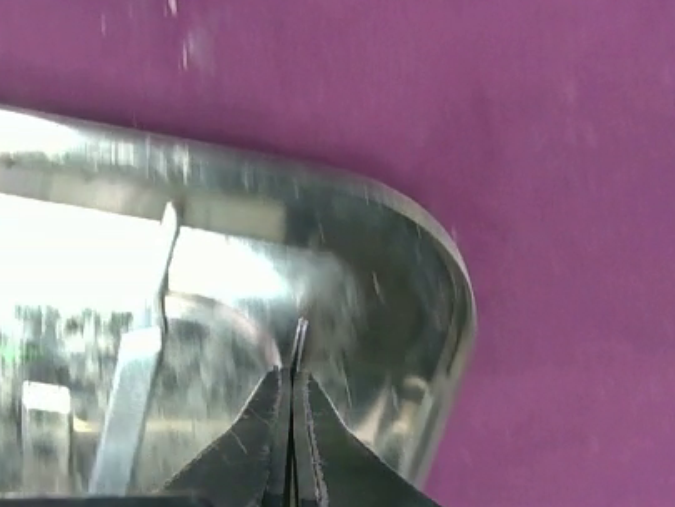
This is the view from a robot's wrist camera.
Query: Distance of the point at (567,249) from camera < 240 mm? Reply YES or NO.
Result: YES
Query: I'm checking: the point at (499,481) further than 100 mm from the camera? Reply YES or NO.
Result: YES
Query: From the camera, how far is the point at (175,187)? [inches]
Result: 5.3
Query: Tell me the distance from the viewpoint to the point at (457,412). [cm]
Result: 16.1
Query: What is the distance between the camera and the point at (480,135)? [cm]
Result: 13.4
